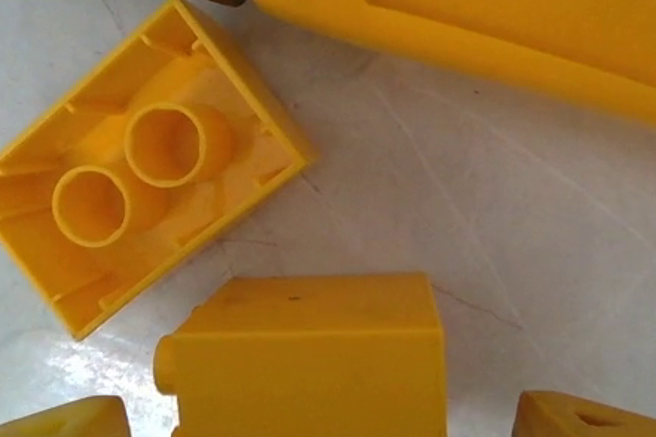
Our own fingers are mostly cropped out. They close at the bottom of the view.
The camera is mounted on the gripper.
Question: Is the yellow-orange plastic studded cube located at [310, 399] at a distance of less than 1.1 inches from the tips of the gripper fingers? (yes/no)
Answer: Yes.

